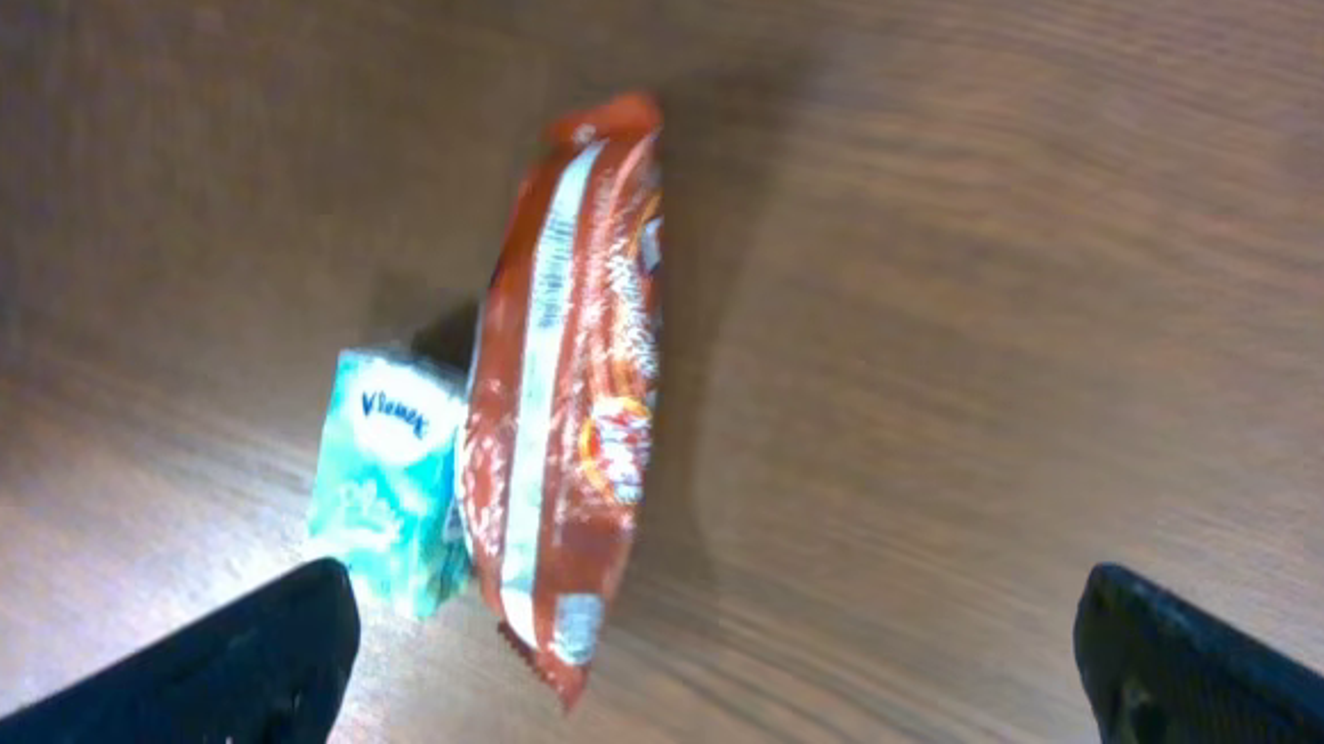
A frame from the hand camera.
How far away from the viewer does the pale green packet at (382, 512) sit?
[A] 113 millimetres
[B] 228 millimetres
B
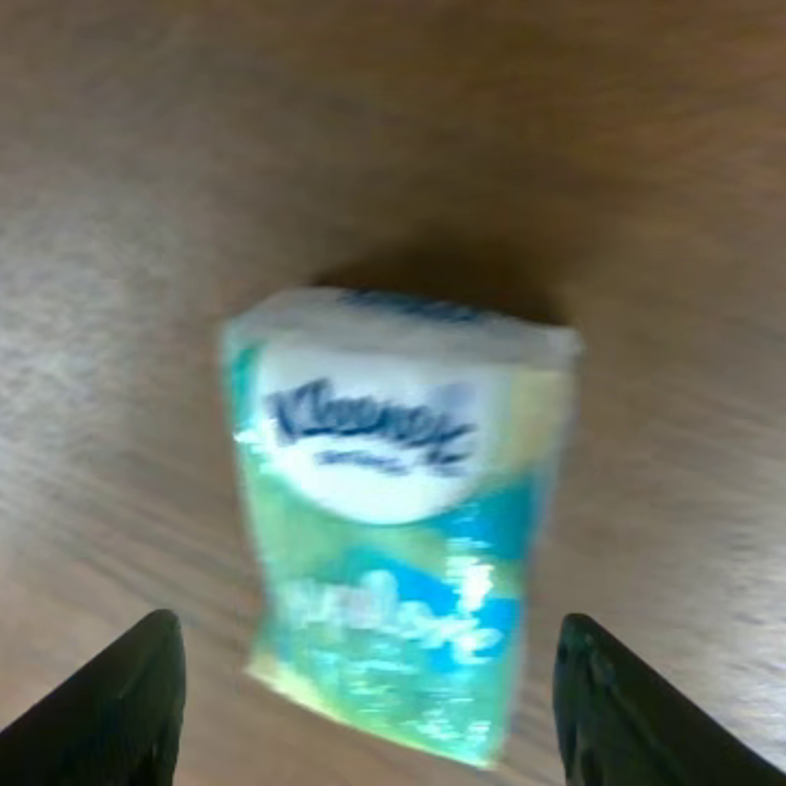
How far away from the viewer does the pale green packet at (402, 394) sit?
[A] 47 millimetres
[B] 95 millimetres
B
